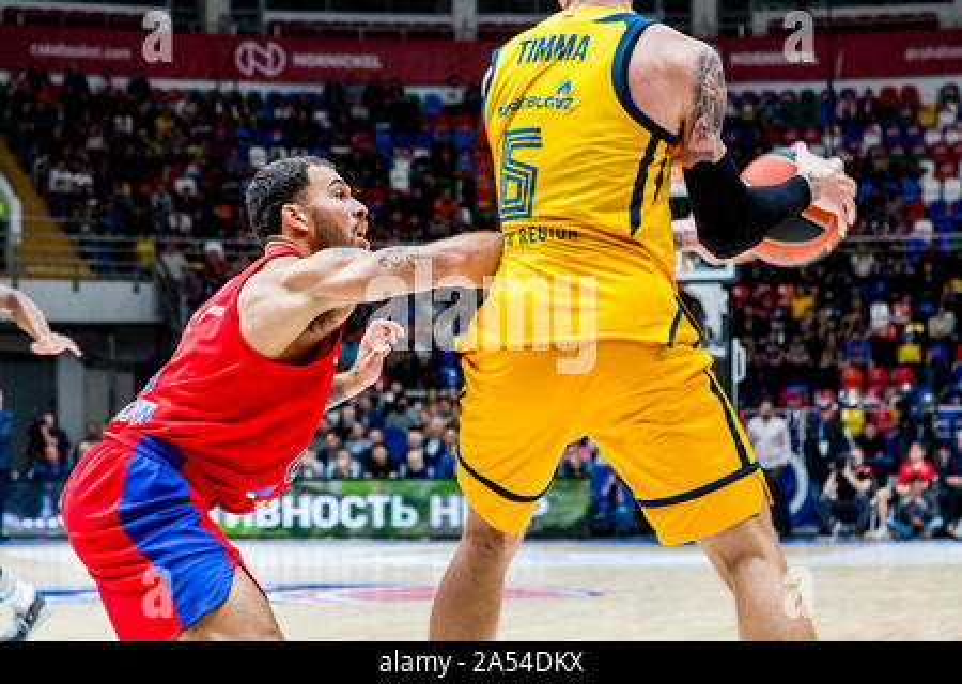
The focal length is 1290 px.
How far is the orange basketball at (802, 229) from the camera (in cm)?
356.4
